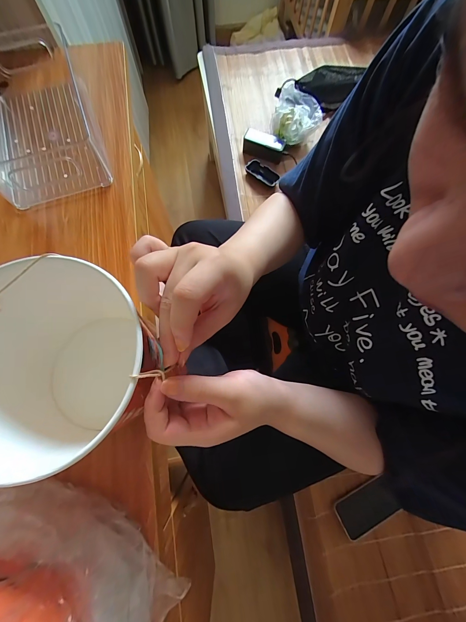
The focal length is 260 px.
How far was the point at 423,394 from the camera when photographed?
0.25 m

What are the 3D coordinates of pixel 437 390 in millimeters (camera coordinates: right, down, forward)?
(190, 74, 243)

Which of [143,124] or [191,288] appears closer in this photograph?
[191,288]

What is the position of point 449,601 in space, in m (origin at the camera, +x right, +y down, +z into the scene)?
(0.420, 0.562, 0.506)

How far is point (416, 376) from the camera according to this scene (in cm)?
26.5

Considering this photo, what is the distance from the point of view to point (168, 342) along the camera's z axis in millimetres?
197

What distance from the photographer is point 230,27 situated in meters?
1.43

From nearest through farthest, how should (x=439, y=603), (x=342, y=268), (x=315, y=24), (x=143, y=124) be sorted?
(x=342, y=268), (x=439, y=603), (x=315, y=24), (x=143, y=124)

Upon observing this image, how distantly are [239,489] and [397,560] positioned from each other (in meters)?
0.41

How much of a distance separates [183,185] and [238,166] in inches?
18.71

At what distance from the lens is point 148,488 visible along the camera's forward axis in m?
0.29

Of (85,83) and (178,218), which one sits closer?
(85,83)

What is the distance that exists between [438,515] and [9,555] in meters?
0.42

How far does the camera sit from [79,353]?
1.077ft

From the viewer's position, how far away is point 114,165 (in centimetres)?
40.6

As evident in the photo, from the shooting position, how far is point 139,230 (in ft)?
1.74

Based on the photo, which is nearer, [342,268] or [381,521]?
[342,268]

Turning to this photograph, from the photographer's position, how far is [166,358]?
0.668ft

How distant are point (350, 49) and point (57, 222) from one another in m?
1.16

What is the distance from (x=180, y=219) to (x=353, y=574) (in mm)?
1310

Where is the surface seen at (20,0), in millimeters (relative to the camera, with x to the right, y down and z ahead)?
(-360, -526, 443)

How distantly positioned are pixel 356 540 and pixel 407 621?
14.4 centimetres

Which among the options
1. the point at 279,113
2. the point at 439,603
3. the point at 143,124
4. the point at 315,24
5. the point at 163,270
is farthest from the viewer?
the point at 143,124
